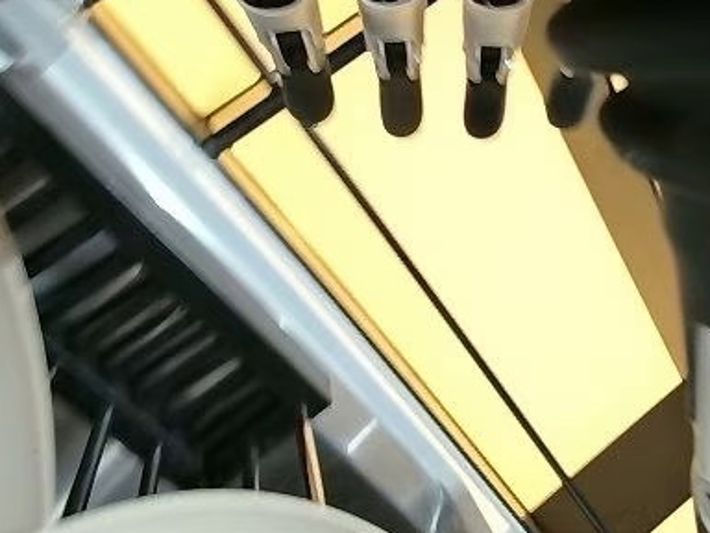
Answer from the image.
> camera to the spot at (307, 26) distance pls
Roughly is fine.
0.14 metres
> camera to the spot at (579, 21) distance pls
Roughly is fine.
0.06 metres
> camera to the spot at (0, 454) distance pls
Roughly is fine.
0.19 metres
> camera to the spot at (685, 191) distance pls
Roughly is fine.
0.06 metres
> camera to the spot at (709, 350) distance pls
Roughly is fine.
0.07 metres
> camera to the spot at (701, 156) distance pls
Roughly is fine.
0.06 metres
